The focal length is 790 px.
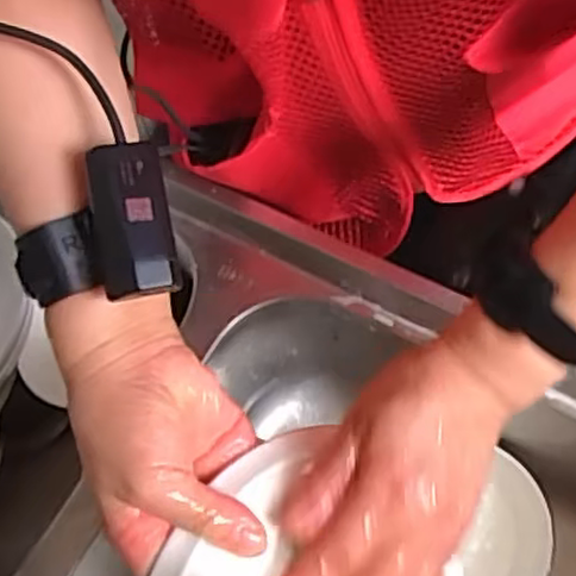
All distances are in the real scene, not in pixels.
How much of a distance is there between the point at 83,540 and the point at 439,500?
237 mm

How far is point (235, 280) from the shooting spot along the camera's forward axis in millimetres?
556

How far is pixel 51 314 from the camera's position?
0.382m

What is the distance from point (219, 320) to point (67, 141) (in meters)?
0.205

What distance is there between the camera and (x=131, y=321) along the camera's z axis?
0.388 metres

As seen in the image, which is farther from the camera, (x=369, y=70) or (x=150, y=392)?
(x=369, y=70)

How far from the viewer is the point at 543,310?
361 millimetres

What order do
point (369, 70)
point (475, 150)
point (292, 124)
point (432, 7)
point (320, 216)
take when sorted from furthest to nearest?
point (320, 216), point (475, 150), point (292, 124), point (369, 70), point (432, 7)

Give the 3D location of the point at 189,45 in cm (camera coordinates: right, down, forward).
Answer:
(-5.9, -14.5, 46.0)

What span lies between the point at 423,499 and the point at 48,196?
0.739ft

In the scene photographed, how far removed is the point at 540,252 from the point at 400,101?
0.136 metres

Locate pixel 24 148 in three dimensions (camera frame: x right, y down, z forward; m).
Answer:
(-0.125, -0.067, 0.371)

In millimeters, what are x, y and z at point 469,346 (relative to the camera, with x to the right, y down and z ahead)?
(88, 28, 381)

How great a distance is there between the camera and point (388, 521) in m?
0.369

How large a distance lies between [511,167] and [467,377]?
25.9 cm

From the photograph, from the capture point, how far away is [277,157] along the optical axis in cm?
51.1

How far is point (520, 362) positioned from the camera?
37.6 centimetres

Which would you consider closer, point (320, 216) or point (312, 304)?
point (312, 304)

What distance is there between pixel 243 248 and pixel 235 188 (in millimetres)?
43

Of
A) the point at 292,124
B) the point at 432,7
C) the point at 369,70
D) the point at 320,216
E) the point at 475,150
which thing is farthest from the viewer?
the point at 320,216

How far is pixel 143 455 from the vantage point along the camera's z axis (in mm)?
357

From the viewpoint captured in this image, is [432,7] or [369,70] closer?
[432,7]

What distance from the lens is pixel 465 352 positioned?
15.00 inches
